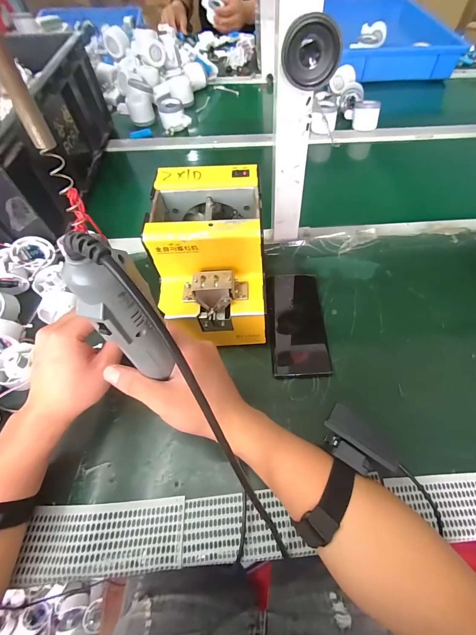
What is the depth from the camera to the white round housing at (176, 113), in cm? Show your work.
Edge pixels: (166, 98), (180, 132)
True size parallel to the image plane ≈ 8.9 cm
Size in pixels = √((180 - 166)² + (132 - 98)²) = 37 px
Focal length ≈ 300 px
Distance from the camera = focal length × true size / size in pixels = 300 × 8.9 / 37 = 72.2 cm
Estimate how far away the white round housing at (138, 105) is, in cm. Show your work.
Edge pixels: (136, 78), (142, 127)
True size parallel to the image plane ≈ 12.3 cm
Size in pixels = √((142 - 136)² + (127 - 78)²) = 49 px
Distance from the camera = focal length × true size / size in pixels = 300 × 12.3 / 49 = 75.3 cm
